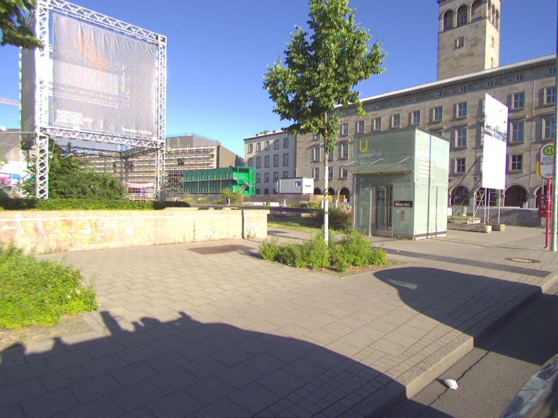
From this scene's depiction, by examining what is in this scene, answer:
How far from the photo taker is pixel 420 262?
8.46 m

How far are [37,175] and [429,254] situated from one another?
1518 cm

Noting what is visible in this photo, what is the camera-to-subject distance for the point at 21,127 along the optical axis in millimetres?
15924

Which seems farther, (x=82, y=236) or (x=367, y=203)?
(x=367, y=203)

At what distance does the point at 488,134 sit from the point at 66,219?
19.2 metres

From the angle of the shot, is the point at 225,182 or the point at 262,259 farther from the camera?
the point at 225,182

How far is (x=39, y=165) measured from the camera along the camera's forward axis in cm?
1456

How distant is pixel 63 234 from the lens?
7775 millimetres

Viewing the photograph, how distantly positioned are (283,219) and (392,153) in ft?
26.6

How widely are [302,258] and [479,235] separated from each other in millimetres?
11579

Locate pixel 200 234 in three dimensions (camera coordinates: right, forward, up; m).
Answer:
(-2.38, 10.31, -0.75)

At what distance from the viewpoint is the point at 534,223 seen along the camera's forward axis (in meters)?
24.7

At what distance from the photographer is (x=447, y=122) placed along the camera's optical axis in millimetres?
55631

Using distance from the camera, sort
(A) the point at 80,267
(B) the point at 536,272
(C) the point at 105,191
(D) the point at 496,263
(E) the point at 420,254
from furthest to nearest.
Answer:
(C) the point at 105,191 → (E) the point at 420,254 → (D) the point at 496,263 → (B) the point at 536,272 → (A) the point at 80,267

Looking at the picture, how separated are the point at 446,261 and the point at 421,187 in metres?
5.74

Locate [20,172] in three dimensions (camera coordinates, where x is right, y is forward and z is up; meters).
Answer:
(-12.61, 16.34, 1.70)

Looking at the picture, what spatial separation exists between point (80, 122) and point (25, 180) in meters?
4.11

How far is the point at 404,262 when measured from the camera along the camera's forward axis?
8.56 meters

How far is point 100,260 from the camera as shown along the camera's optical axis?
6888 millimetres

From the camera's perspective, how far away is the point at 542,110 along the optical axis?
47.2 meters

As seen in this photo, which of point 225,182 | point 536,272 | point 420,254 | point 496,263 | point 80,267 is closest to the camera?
point 80,267

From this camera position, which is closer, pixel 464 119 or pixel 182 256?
pixel 182 256

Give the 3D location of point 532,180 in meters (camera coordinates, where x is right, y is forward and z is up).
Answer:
(34.04, 48.02, 3.74)
